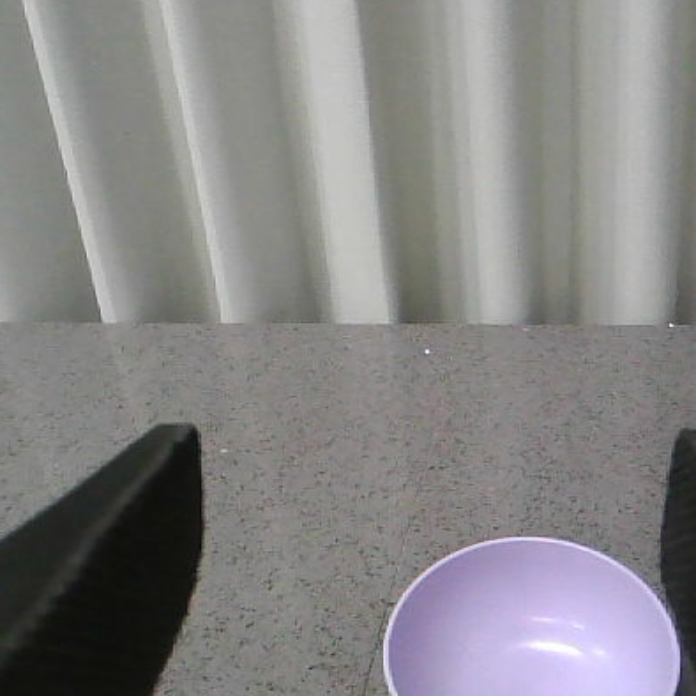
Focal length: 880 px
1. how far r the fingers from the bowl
37.1 centimetres
